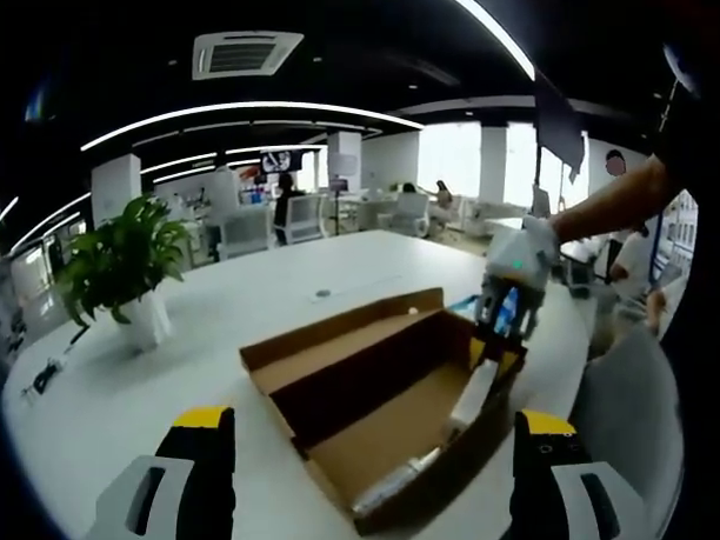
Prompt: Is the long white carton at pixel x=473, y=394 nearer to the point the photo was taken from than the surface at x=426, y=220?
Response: Yes

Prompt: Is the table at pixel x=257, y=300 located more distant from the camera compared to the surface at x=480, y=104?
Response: No

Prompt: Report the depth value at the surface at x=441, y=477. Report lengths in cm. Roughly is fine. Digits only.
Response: 19

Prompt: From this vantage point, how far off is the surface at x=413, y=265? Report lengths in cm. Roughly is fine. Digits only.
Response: 85

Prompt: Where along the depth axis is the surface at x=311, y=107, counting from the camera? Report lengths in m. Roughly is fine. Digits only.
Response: 3.56

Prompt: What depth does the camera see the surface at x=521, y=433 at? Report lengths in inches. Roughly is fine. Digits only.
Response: 3

